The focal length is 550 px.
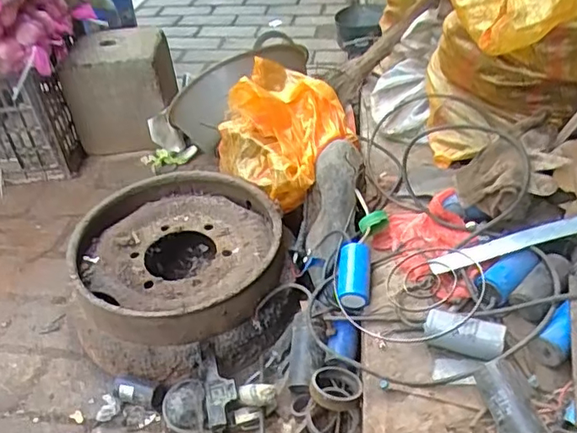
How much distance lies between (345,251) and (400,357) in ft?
0.69

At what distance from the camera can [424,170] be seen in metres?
1.10

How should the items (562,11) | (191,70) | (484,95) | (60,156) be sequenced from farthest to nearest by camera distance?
(191,70), (60,156), (484,95), (562,11)

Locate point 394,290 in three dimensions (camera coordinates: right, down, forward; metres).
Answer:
(0.171, 0.119, 0.884)

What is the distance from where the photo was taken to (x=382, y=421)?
73.1 centimetres

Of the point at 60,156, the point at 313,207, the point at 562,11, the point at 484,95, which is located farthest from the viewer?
the point at 60,156

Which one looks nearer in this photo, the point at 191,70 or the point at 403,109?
the point at 403,109

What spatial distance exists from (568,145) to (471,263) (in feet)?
0.86

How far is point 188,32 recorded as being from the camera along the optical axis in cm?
272.0

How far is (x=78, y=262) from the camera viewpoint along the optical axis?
3.570 feet

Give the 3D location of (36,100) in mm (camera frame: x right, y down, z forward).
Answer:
(-785, -362, 1714)

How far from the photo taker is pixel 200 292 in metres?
1.00

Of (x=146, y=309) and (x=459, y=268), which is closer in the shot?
(x=459, y=268)

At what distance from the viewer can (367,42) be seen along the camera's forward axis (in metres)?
1.48

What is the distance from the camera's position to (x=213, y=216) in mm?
1170

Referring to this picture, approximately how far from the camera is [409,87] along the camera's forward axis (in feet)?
4.03

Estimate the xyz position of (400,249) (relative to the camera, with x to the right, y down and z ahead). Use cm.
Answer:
(19.4, 5.7, 95.5)

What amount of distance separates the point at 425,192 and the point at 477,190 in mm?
165

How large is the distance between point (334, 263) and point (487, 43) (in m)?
0.43

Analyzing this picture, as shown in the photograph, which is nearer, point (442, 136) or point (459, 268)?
point (459, 268)

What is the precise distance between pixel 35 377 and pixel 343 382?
0.58 meters

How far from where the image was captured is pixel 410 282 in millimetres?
866

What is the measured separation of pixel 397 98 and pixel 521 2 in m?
0.46
